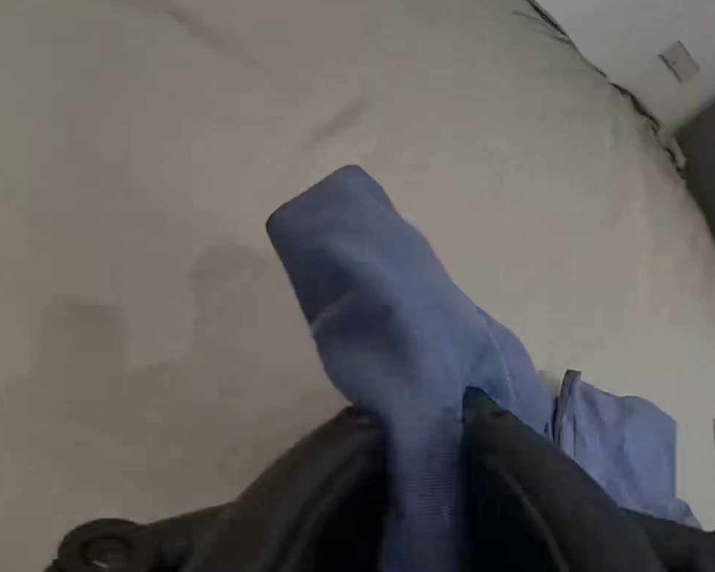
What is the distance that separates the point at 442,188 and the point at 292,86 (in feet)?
0.554

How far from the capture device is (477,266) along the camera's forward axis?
1.186 feet

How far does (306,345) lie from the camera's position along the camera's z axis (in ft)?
0.841

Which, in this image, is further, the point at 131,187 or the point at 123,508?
the point at 131,187

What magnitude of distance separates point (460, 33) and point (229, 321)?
0.607 m

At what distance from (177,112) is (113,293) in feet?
0.454

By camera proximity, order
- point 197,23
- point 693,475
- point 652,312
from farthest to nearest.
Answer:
point 652,312
point 693,475
point 197,23

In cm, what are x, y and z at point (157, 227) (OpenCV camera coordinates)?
(-12.1, -3.1, 23.6)

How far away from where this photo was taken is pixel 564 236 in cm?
47.1

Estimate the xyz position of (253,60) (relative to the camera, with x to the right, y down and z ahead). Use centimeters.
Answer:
(-9.8, -19.0, 32.4)

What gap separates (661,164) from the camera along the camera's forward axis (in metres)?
1.017

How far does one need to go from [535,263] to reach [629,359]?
0.598 feet

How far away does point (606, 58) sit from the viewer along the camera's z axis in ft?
3.773

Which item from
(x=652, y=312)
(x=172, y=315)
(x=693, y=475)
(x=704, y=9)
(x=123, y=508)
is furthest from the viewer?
(x=704, y=9)

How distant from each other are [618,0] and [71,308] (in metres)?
1.564

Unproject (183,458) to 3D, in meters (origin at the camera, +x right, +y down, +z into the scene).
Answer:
(-0.091, 0.090, 0.197)

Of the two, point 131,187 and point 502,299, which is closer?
point 131,187

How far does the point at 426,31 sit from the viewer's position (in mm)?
523

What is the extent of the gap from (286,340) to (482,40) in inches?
25.74

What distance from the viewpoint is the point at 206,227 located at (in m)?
0.252

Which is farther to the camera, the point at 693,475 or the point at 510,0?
the point at 510,0

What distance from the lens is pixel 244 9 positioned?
1.126 ft

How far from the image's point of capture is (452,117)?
452 mm
